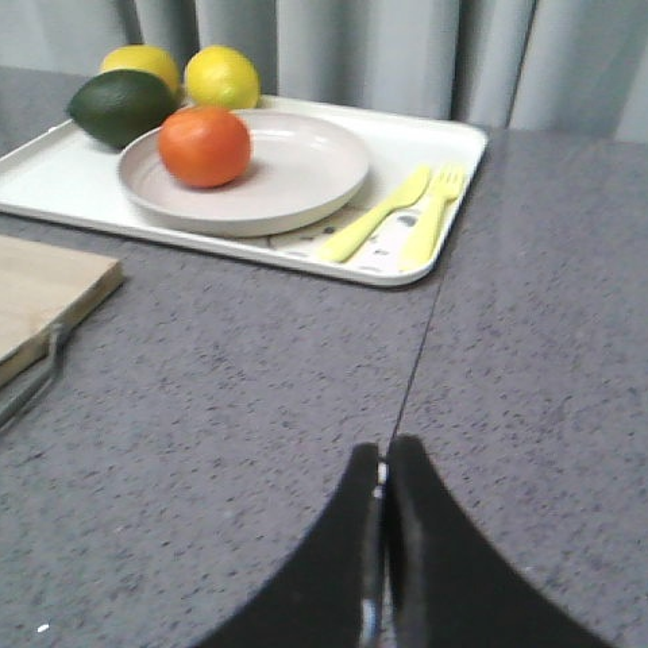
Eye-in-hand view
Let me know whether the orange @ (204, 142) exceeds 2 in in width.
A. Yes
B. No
A. Yes
